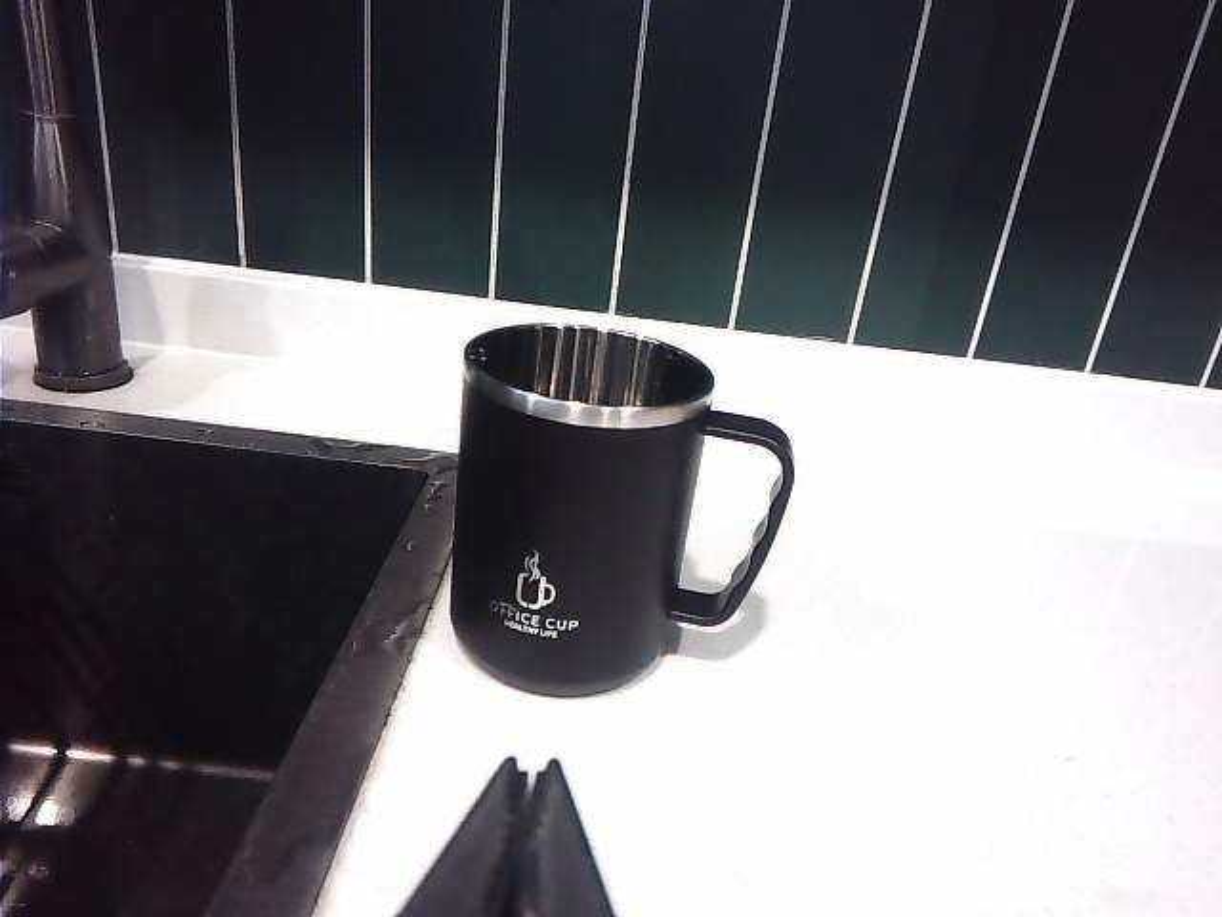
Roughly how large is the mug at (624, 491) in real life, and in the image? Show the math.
True size ≈ 12.6 cm
Endpoints: (613, 686), (633, 335)
Size in the image = √((633 − 613)² + (686 − 335)²) = 352 px
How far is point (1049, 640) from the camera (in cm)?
37.2
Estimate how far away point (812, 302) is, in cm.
54.7
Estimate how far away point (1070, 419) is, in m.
0.56
